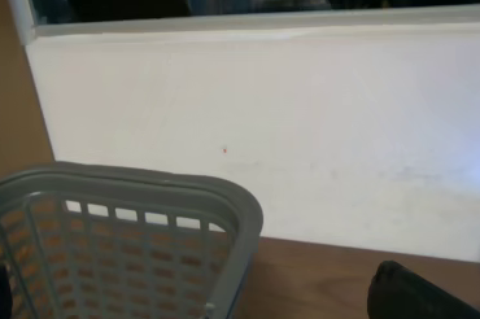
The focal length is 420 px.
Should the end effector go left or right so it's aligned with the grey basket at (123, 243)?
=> left
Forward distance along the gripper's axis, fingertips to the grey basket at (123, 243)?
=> 27.6 centimeters
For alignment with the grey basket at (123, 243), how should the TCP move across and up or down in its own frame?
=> left 6.8 centimeters; down 22.5 centimeters
